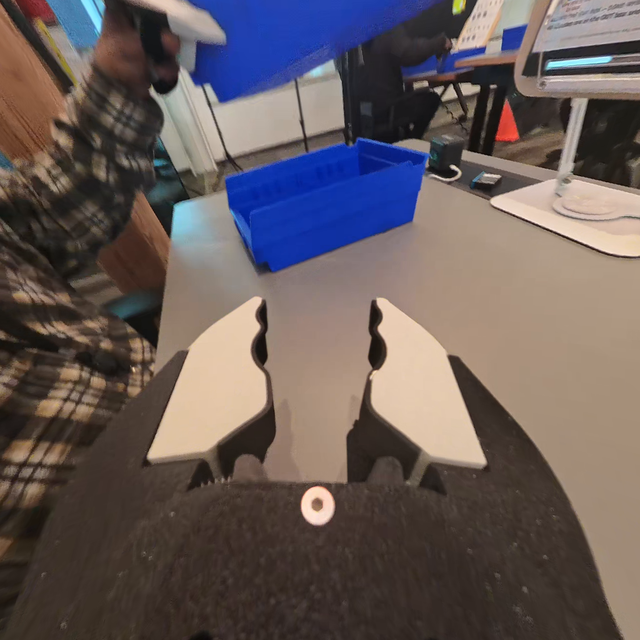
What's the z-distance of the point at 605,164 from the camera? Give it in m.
1.910 meters
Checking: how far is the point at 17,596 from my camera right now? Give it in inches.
8.4 inches
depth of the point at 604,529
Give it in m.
0.161 meters
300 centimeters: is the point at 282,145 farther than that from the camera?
yes
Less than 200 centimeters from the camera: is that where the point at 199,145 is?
no
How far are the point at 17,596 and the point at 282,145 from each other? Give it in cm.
557.9 centimeters
